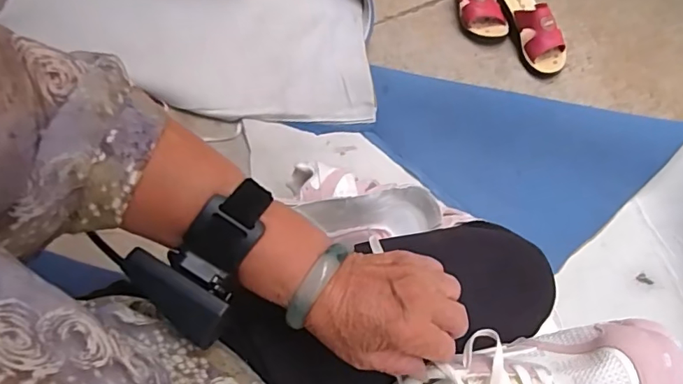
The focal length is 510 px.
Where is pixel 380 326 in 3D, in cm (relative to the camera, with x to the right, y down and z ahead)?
(2.5, 8.3, 31.3)

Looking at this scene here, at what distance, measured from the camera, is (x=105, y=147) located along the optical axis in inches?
11.90

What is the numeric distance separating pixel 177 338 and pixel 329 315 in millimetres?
102

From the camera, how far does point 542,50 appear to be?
3.089 ft

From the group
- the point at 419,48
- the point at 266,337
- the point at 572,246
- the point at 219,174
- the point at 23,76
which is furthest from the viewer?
the point at 419,48

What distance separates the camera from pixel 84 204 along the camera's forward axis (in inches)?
12.33

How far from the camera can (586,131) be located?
833 mm

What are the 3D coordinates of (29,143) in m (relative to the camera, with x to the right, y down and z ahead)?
(-0.147, -0.022, 0.280)

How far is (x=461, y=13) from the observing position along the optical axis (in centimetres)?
104.3

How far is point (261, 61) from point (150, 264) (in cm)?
78.5

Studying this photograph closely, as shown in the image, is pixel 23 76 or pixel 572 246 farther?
pixel 572 246

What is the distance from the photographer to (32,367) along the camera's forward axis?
0.678 feet

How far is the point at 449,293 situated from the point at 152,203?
0.634ft

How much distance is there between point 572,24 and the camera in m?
1.01

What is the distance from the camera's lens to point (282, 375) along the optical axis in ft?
1.23

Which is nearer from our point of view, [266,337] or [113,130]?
[113,130]

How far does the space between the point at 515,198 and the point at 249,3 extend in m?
0.70

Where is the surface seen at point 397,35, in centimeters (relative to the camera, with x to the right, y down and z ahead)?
(12.2, -32.0, 107.0)

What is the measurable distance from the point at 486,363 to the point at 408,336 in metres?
0.10

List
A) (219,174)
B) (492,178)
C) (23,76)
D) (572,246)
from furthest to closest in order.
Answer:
(492,178)
(572,246)
(219,174)
(23,76)

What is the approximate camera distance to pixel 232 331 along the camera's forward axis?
0.36m

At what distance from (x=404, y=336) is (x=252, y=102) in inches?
29.85

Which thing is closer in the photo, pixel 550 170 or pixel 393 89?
pixel 550 170
